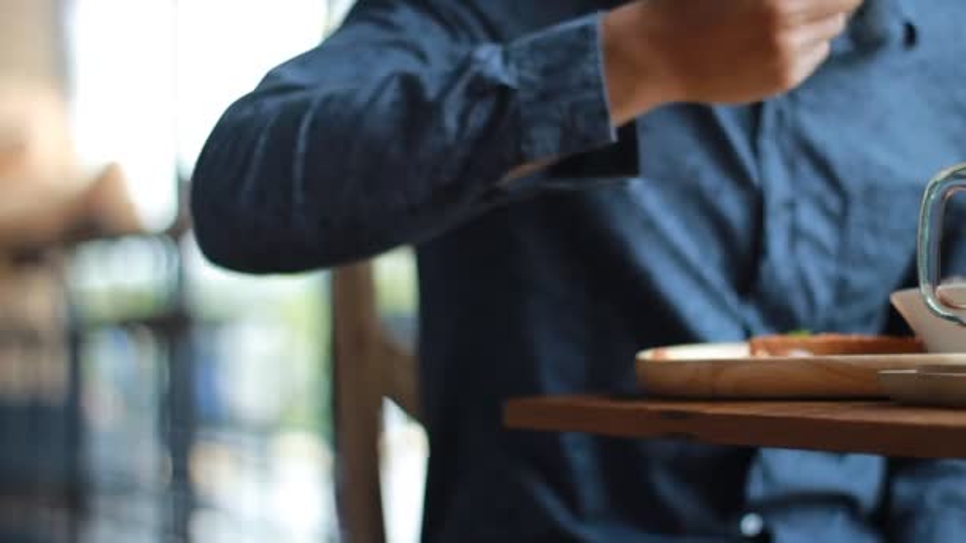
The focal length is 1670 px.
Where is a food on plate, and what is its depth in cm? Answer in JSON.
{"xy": [831, 345], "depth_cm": 105.8}
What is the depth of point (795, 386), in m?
0.973
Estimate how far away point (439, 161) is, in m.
1.167
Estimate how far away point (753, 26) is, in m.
1.074
